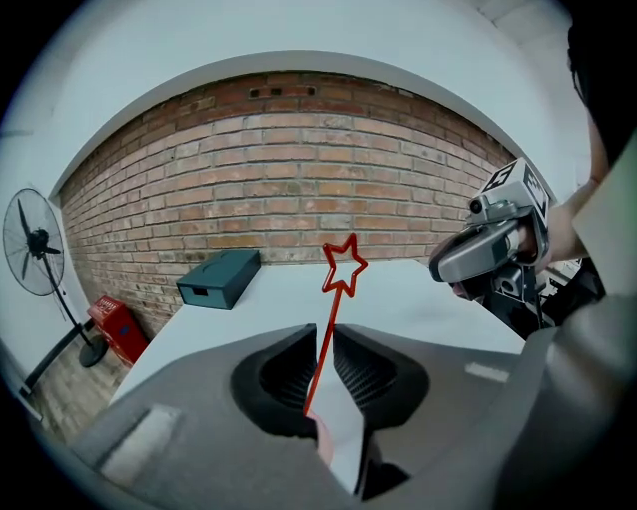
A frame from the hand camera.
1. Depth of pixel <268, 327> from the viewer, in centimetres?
Its depth is about 27.5 centimetres.
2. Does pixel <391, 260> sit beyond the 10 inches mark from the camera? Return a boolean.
true
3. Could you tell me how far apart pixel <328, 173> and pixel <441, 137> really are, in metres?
I'd say 0.527 metres.
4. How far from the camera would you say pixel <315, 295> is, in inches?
I'd say 14.9 inches.
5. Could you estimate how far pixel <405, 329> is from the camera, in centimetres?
It's roughly 26.1 centimetres from the lens.
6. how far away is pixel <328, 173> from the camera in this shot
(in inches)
Pixel <328, 173> sits about 18.0 inches away.
